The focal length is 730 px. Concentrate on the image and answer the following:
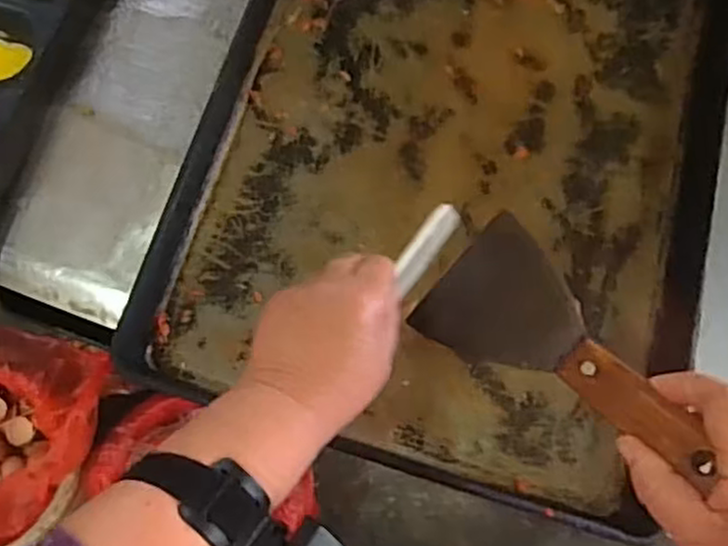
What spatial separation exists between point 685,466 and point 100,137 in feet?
1.653

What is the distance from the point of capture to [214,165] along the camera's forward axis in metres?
0.608

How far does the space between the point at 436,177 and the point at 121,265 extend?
0.912ft

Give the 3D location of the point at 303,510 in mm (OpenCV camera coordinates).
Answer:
(-89, 324, 996)

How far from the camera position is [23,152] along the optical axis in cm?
59.3

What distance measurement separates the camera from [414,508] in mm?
1223

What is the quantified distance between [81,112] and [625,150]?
18.70 inches

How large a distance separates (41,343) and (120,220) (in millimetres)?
485

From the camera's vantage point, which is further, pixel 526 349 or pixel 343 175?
pixel 343 175

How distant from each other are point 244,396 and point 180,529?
3.08 inches

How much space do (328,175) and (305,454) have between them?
309 millimetres

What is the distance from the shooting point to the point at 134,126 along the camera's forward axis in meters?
0.624

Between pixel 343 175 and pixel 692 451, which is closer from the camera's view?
pixel 692 451

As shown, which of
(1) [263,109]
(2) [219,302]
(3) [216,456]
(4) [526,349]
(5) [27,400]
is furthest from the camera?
(5) [27,400]

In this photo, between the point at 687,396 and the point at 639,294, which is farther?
the point at 639,294

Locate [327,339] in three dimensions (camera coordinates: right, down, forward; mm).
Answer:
(-21, 35, 384)

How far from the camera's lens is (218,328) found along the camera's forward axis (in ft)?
1.876

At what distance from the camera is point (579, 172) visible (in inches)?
25.36

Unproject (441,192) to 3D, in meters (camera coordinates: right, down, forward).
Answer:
(0.062, -0.069, 0.631)

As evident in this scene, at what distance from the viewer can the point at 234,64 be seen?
24.05 inches

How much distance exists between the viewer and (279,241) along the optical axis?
59.5 centimetres

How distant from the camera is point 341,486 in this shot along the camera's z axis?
1179 millimetres

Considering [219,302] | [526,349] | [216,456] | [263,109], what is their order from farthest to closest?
[263,109]
[219,302]
[526,349]
[216,456]
